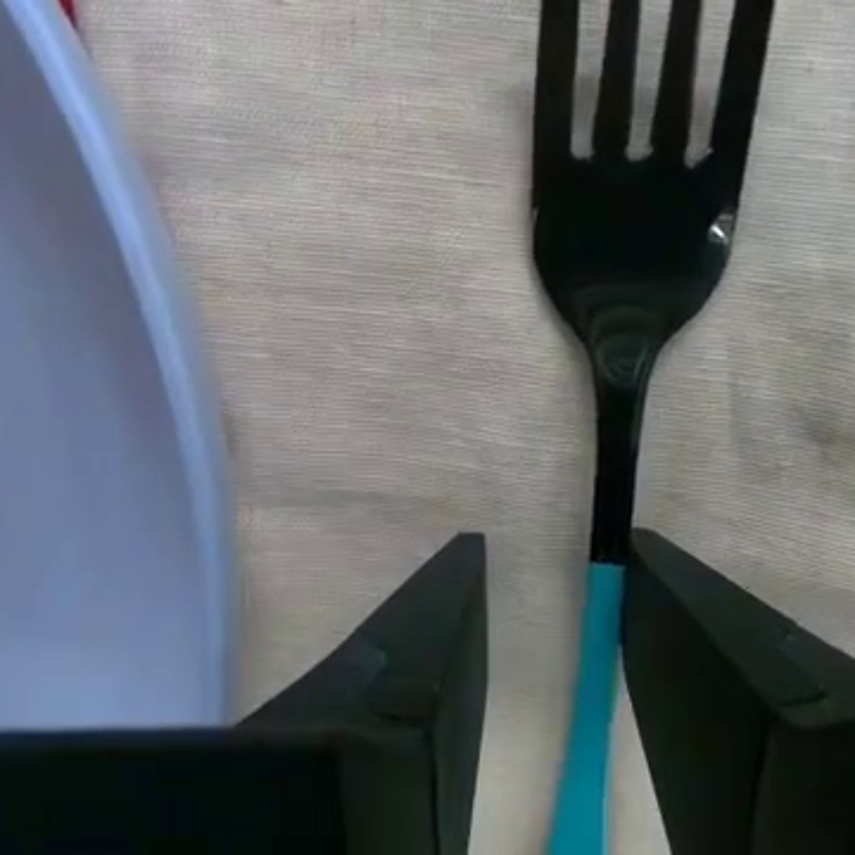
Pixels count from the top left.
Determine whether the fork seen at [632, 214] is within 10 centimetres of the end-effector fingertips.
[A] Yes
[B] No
[A] Yes
